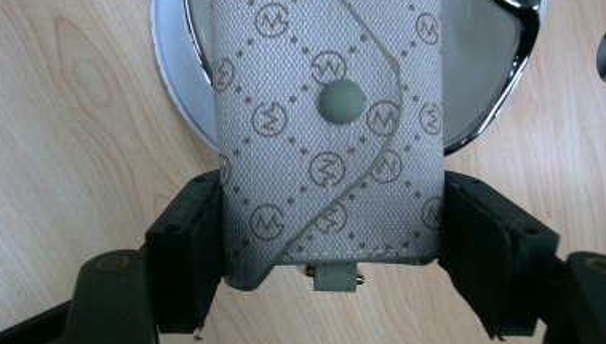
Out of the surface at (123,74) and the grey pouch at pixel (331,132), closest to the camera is the grey pouch at pixel (331,132).
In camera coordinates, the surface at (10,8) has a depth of 15.8 centimetres.
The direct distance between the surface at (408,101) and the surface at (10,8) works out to 18.6 centimetres.
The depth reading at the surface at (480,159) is 26.8 centimetres.
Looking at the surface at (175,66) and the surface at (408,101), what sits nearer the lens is the surface at (408,101).
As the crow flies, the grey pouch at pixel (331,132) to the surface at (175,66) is 12.4 centimetres.
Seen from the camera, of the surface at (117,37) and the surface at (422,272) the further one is the surface at (422,272).
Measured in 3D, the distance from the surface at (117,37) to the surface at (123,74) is 1.8 centimetres.
